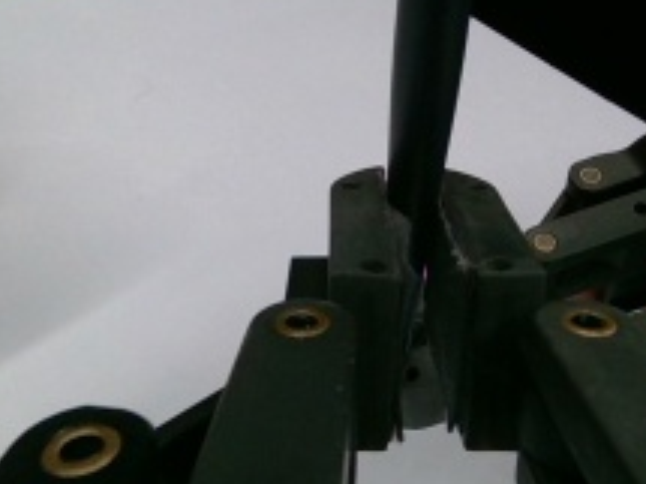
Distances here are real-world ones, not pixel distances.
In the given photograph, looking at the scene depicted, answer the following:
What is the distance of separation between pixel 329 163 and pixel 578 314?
0.278m

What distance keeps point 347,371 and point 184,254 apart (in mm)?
224

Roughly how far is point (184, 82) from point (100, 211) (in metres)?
0.109

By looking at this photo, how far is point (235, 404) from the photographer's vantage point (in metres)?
0.062

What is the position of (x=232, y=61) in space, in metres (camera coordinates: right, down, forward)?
(-0.053, -0.107, 0.389)

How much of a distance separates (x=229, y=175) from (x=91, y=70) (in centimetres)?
10.2

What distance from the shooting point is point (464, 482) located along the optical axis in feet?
0.784

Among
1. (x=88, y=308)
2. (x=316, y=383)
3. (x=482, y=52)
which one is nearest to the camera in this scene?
(x=316, y=383)

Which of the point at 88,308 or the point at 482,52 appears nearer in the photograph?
the point at 88,308

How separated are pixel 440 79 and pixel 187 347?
0.624 ft

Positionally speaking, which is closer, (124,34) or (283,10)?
(124,34)

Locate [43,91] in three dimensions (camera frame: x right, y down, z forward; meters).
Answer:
(-0.138, -0.075, 0.330)

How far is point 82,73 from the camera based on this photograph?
0.347m

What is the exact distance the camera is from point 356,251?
8.5 cm

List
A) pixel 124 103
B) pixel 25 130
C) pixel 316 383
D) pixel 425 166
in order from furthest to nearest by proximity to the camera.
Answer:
pixel 124 103, pixel 25 130, pixel 425 166, pixel 316 383

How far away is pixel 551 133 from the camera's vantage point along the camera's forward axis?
42.6 cm

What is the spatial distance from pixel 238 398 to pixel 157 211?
24.3 centimetres

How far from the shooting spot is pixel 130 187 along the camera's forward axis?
0.984ft

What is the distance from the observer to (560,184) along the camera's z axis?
0.385 metres

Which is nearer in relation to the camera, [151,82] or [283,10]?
[151,82]

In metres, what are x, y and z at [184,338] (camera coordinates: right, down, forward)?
(-0.052, 0.036, 0.253)

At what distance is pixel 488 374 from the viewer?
0.083 m

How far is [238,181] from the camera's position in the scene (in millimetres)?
320
